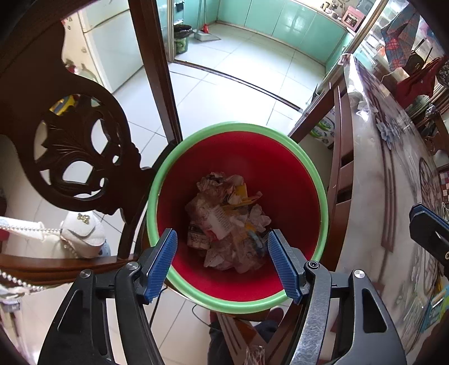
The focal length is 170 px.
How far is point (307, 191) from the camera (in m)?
0.239
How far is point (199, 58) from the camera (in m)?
1.248
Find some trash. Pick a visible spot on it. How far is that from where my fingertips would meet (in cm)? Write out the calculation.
Where the fingertips would meet: pixel (221, 229), depth ≈ 13.1 cm
Trash: pixel (242, 241), depth ≈ 32.9 cm
Forward = object depth - fingertip depth = 32.9 - 13.1 = 19.8 cm
Right of the fingertips ≈ 4.2 cm
Down from the fingertips ≈ 7.8 cm
Distance = √(forward² + right² + down²) = √(19.8² + 4.2² + 7.8²) = 21.7 cm
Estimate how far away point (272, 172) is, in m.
0.294
